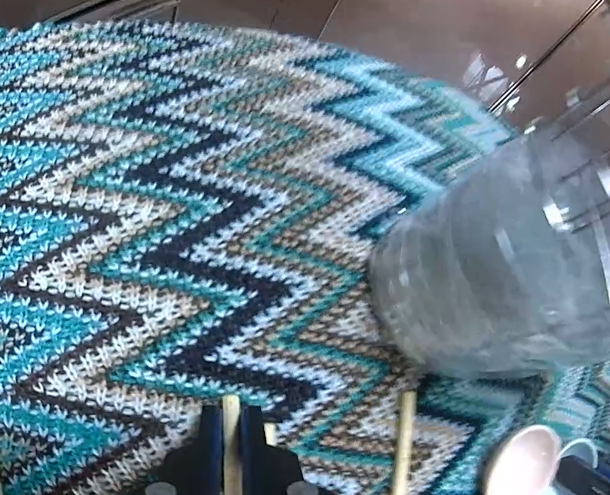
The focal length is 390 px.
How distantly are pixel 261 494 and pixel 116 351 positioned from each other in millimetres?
71

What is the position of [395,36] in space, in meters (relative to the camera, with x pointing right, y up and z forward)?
(0.237, 0.515, 0.825)

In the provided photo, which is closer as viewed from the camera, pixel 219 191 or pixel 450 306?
pixel 450 306

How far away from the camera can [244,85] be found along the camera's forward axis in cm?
19.4

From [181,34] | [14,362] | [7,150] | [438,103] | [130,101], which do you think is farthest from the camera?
[438,103]

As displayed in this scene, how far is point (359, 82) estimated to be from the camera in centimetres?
23.4

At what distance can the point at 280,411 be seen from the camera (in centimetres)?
12.8

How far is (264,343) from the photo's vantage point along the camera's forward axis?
0.450 ft

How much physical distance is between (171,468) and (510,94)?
0.971m

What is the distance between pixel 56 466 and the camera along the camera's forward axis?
8.9 centimetres

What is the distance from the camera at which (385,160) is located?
21.1cm

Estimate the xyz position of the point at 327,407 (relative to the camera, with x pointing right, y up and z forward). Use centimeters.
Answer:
(1.0, -5.9, 13.6)

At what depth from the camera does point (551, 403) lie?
7.76 inches

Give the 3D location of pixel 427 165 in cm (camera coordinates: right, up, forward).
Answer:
(7.6, 5.2, 22.7)

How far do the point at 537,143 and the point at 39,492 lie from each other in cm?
18.9

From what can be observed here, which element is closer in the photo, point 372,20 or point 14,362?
point 14,362

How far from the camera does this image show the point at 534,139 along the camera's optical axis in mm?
102

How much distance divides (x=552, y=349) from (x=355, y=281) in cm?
8.7

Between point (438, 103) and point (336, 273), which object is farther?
point (438, 103)

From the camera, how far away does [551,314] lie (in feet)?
0.326

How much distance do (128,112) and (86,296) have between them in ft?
0.299

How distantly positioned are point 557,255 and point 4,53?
10.35 inches

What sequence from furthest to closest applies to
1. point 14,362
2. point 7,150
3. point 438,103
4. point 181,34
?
1. point 438,103
2. point 181,34
3. point 7,150
4. point 14,362
